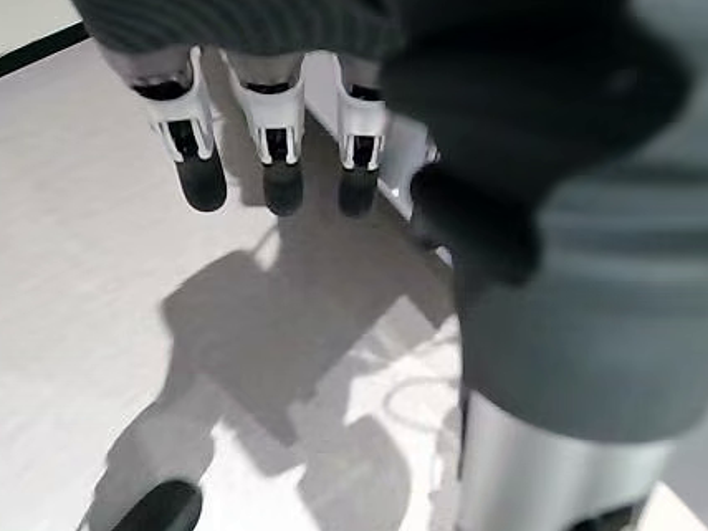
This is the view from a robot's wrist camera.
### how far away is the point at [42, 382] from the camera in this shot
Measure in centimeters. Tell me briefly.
56.6 centimeters from the camera.

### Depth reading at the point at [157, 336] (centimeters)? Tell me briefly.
I'd say 64.5 centimeters.

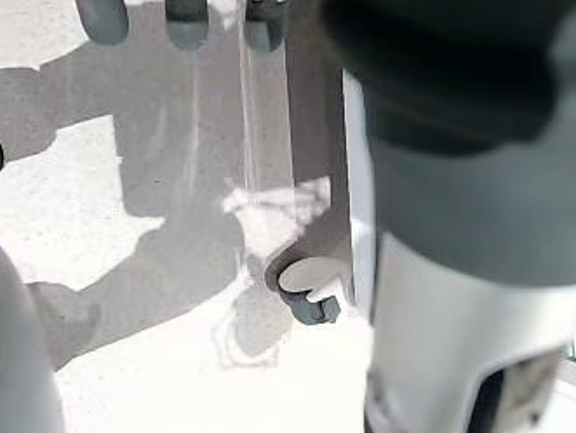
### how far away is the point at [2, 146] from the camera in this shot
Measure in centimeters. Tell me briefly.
60.6 centimeters from the camera.

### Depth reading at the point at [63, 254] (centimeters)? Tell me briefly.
I'd say 66.4 centimeters.

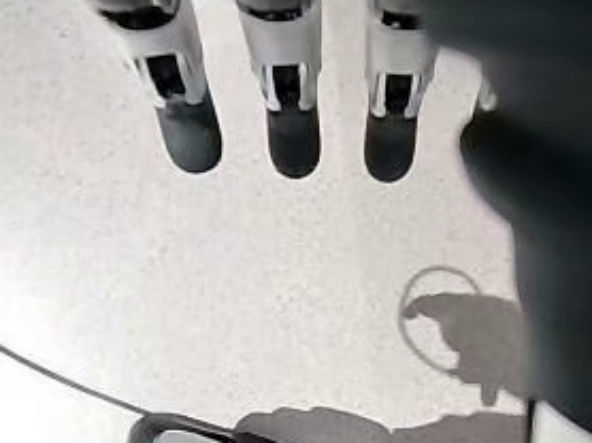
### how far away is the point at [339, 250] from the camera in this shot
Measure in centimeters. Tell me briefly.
72.4 centimeters from the camera.

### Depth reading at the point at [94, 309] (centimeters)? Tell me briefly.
I'd say 63.7 centimeters.

